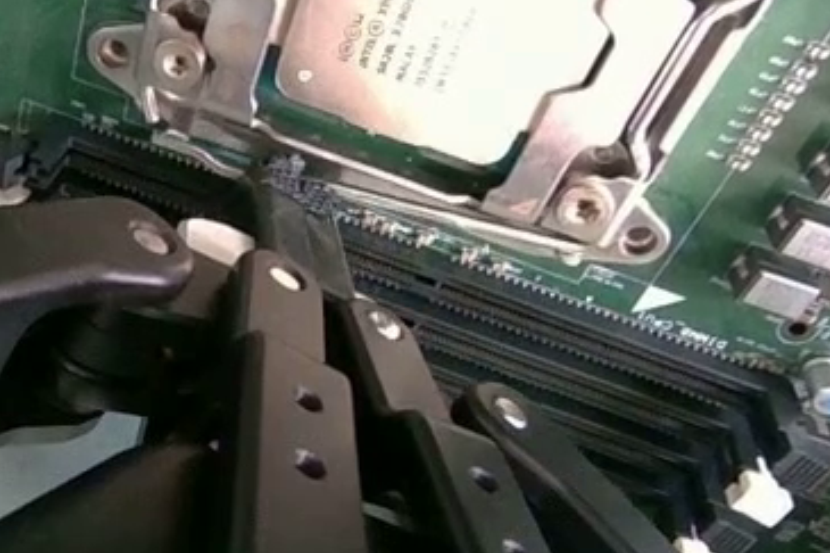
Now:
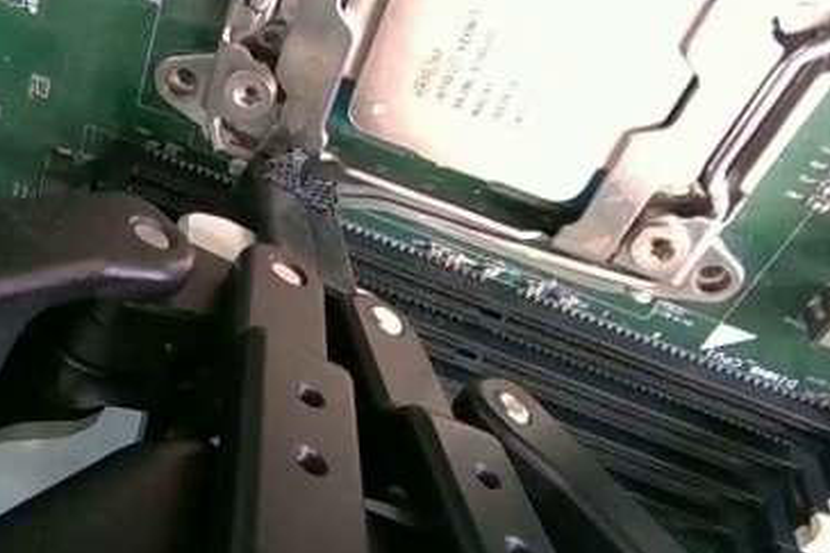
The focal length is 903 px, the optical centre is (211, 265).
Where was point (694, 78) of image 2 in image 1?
[610, 38]
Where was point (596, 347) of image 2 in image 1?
[530, 311]
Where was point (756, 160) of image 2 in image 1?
[673, 119]
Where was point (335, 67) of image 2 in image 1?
[261, 34]
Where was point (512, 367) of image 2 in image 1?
[449, 334]
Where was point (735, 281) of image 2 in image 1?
[661, 242]
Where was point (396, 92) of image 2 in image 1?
[322, 57]
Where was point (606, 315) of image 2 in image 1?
[538, 280]
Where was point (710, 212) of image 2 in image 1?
[633, 173]
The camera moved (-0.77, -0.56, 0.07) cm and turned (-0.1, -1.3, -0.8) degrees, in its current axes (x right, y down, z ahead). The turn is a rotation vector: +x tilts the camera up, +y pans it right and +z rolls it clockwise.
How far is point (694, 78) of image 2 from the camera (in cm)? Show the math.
Match in image 1: (610, 38)
Lens distortion: small
Corrected for the turn = (610, 38) rotated by (0.1, 1.3, 0.8) degrees = (638, 40)
Shift in x = 638 - 694 = -56 px
Pixels from centre = 638 - 211 = 427 px
Depth = (focal length * move right - pixels from centre * move ahead) / shift = (903 * (-0.77) - 427 * 0.07) / (-56) = (-695.31 - 29.89) / (-56) = -725.2 / (-56) = 13.0 cm
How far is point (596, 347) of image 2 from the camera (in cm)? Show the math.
Match in image 1: (530, 311)
Lens distortion: small
Corrected for the turn = (530, 311) rotated by (0.1, 1.3, 0.8) degrees = (553, 314)
Shift in x = 553 - 596 = -43 px
Pixels from centre = 553 - 211 = 342 px
Depth = (focal length * move right - pixels from centre * move ahead) / shift = (903 * (-0.77) - 342 * 0.07) / (-43) = (-695.31 - 23.94) / (-43) = -719.25 / (-43) = 16.7 cm
